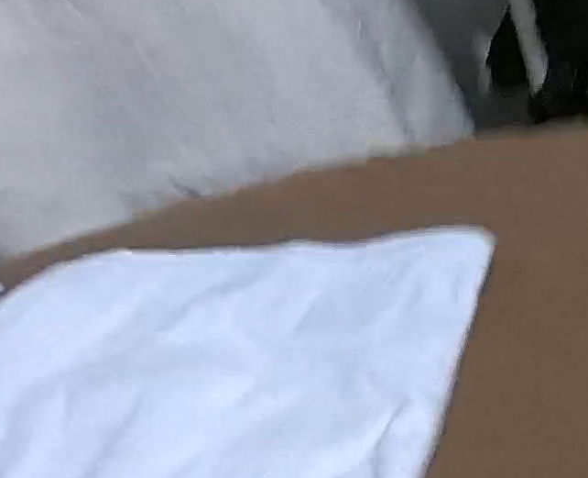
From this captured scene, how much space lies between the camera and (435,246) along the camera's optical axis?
0.311m

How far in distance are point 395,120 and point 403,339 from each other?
41.5 centimetres

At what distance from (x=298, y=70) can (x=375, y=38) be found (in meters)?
0.087

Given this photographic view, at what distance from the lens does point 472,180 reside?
347mm

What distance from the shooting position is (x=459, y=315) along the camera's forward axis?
272mm

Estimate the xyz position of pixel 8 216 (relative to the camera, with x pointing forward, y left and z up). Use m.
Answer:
(0.711, 0.318, 0.035)

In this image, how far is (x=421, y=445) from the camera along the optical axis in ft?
0.758

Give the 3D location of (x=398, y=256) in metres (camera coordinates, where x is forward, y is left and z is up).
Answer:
(0.315, -0.049, -0.008)

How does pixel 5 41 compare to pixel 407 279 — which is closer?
pixel 407 279

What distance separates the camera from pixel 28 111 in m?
0.678

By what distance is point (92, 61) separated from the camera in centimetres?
65.6

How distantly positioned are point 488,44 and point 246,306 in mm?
585

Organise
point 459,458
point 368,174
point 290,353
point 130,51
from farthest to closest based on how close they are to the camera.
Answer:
point 130,51
point 368,174
point 290,353
point 459,458

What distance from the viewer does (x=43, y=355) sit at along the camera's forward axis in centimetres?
36.6

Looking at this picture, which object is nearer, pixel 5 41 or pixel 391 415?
pixel 391 415

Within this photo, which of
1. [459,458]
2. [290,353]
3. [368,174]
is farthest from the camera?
[368,174]

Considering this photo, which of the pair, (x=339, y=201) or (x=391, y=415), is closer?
(x=391, y=415)

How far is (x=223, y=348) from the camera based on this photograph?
12.32 inches

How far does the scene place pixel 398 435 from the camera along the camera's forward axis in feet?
0.782

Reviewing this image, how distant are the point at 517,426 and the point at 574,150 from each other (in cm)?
17.3

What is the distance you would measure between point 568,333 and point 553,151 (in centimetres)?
13.1

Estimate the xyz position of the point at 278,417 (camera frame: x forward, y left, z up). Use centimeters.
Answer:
(26.7, 0.6, -7.2)

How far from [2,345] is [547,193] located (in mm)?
329
